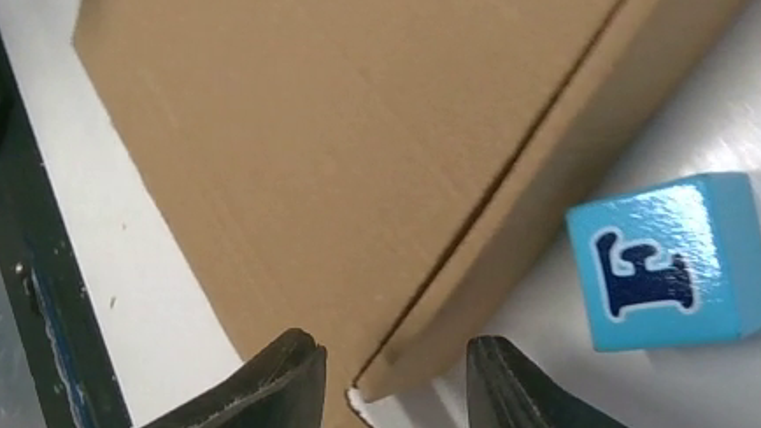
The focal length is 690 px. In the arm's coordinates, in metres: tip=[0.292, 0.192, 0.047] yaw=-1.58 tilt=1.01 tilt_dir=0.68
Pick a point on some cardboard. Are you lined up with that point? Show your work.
Cardboard: at (367, 60)
Spot straight below the gripper: (407, 340)
Offset right in the image ≈ -0.013 m
Offset up in the image ≈ 0.061 m
Image right, in the arm's axes = (cos(yaw), sin(yaw)) = (cos(-1.58), sin(-1.58)) = (-0.009, -1.000)
Image up, in the arm's axes = (-sin(yaw), cos(yaw)) = (1.000, -0.009)
Move = offset right * image right + offset up * image up = -0.013 * (-0.009, -1.000) + 0.061 * (1.000, -0.009) = (0.061, 0.012) m
Goal = tip + move = (0.292, 0.192) + (0.061, 0.012) = (0.353, 0.204) m
Length of the move = sqrt(0.061^2 + 0.012^2) = 0.062 m
Lined up (within 0.02 m)? 0.062 >= 0.02, so no
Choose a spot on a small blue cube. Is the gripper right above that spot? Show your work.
Small blue cube: at (672, 255)
Spot straight below the gripper: (407, 340)
Offset right in the image ≈ 0.054 m
Offset up in the image ≈ 0.023 m
Image right, in the arm's axes = (cos(yaw), sin(yaw)) = (cos(-1.58), sin(-1.58)) = (-0.009, -1.000)
Image up, in the arm's axes = (-sin(yaw), cos(yaw)) = (1.000, -0.009)
Move = offset right * image right + offset up * image up = 0.054 * (-0.009, -1.000) + 0.023 * (1.000, -0.009) = (0.023, -0.054) m
Goal = tip + move = (0.292, 0.192) + (0.023, -0.054) = (0.315, 0.138) m
Length of the move = sqrt(0.023^2 + (-0.054)^2) = 0.059 m
Lined up (within 0.02 m)? 0.059 >= 0.02, so no
